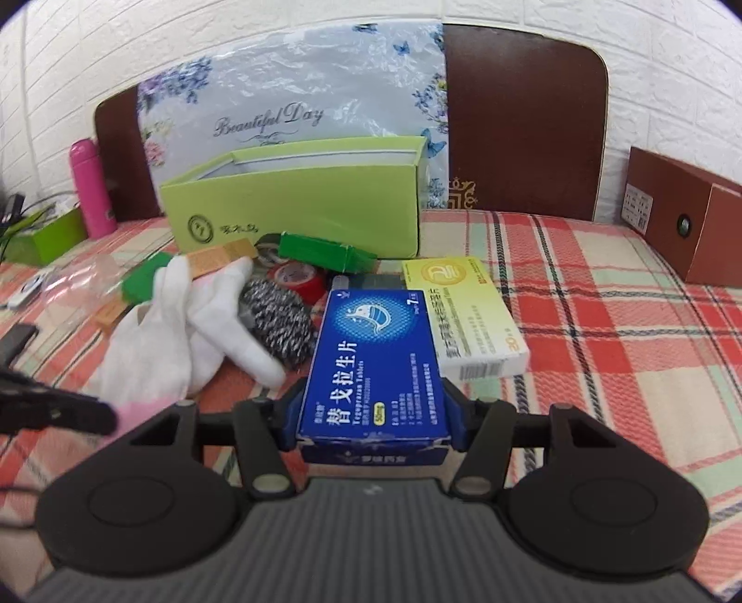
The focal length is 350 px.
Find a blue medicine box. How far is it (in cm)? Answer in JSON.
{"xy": [375, 362], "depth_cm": 13.1}
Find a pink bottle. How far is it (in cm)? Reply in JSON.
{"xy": [91, 190], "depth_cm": 45.3}
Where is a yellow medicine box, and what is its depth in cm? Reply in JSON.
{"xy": [469, 316], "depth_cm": 21.9}
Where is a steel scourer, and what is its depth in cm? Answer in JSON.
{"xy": [278, 324], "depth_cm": 21.0}
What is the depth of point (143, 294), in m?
0.241
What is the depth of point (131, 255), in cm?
38.2
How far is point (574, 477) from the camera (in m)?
0.054
